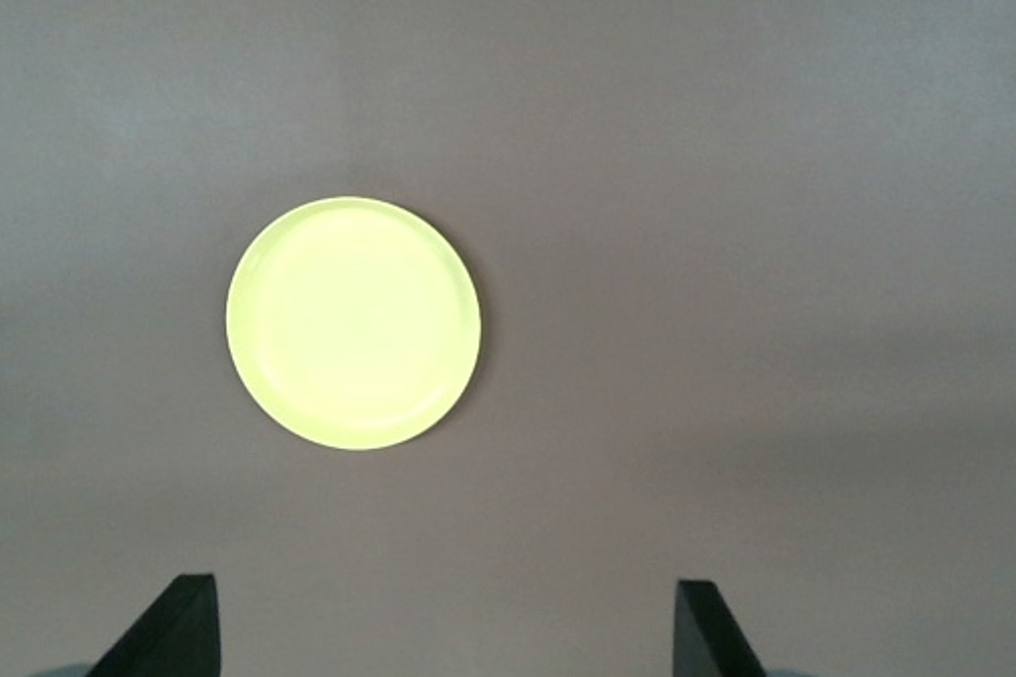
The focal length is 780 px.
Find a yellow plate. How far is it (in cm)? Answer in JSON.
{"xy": [351, 313], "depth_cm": 56.4}
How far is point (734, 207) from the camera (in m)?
0.545
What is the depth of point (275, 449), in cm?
58.9
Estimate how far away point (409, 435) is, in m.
0.567
